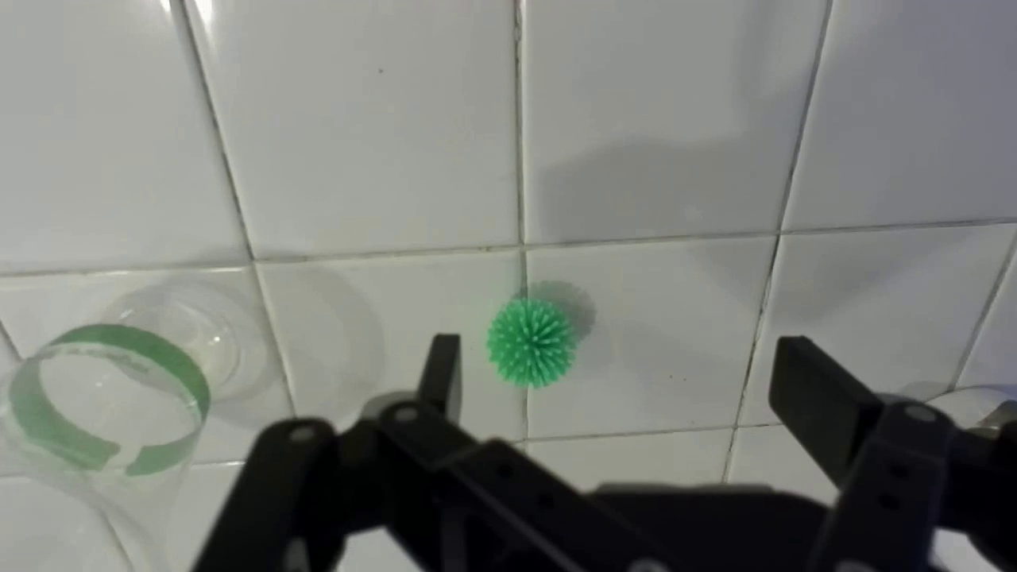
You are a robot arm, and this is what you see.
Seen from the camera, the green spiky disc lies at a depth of 10 inches.
